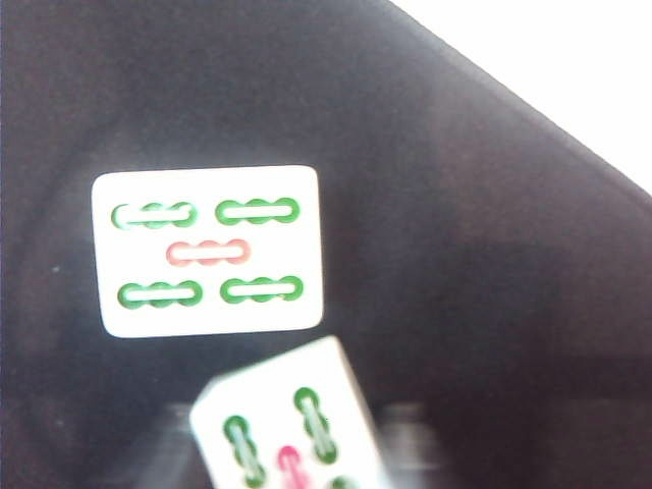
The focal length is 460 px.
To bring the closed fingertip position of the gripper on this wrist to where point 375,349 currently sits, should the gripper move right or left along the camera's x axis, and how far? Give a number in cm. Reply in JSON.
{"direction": "right", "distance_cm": 1.9}

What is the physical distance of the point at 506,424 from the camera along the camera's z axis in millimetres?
116

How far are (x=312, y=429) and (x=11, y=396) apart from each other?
0.257 ft

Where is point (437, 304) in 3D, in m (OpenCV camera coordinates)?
(0.025, 0.014, 0.113)

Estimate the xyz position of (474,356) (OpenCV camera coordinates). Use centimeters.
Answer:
(3.4, 2.7, 11.4)

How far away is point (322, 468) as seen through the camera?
94 millimetres

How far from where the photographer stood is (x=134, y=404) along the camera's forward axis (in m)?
0.115

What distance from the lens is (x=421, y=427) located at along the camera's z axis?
0.380 feet

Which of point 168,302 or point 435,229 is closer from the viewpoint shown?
point 168,302

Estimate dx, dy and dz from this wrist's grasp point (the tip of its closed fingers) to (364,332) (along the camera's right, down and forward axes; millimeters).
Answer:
(16, -17, 19)

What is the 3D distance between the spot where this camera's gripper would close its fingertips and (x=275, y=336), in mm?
25

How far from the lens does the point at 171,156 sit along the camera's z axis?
110 millimetres

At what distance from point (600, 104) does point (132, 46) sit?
112 mm

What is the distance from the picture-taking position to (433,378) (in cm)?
11.5

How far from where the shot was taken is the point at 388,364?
0.375ft

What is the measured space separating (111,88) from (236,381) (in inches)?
2.89

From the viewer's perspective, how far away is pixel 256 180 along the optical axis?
8.9 centimetres

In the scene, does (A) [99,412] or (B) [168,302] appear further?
(A) [99,412]

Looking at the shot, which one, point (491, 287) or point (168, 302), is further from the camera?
point (491, 287)

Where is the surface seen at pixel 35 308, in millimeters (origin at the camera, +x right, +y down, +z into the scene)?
(-73, 15, 113)

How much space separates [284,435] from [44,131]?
0.291ft

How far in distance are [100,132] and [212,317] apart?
54 mm

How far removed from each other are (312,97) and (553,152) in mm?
59

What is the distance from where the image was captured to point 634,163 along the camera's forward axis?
11.3 centimetres
